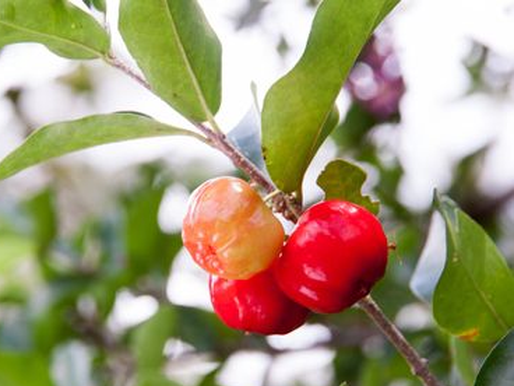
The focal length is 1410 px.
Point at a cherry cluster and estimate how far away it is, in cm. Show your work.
Position in the image: (280, 263)
Edge pixels: (183, 241), (383, 273)
Size in pixels = √((383 − 183)² + (273 − 241)²) = 203 px
Physical size ≈ 3.5 cm
Depth = focal length × physical size ÷ size in pixels = 1410 × 3.5 ÷ 203 = 24.3 cm
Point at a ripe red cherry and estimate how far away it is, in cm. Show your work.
Position in the image: (333, 256)
Edge pixels: (294, 299), (370, 213)
Size in pixels = √((370 − 294)² + (299 − 213)²) = 115 px
Physical size ≈ 2.0 cm
Depth = focal length × physical size ÷ size in pixels = 1410 × 2.0 ÷ 115 = 24.5 cm
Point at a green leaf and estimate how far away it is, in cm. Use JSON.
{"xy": [81, 139], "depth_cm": 26.4}
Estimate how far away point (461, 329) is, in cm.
27.2
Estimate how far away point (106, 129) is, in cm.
26.3
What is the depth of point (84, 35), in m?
0.263
